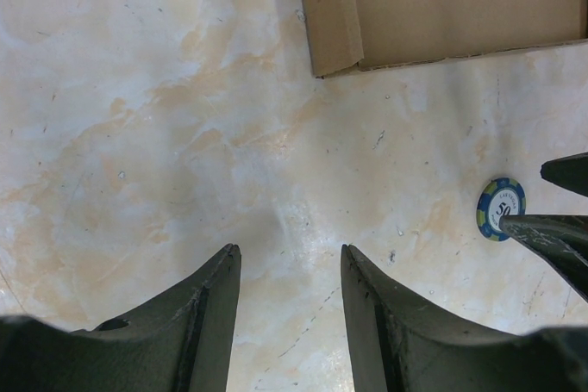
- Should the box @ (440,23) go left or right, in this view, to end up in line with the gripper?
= left
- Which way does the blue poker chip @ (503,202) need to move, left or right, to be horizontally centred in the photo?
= left
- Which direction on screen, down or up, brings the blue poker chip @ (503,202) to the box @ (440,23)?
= up
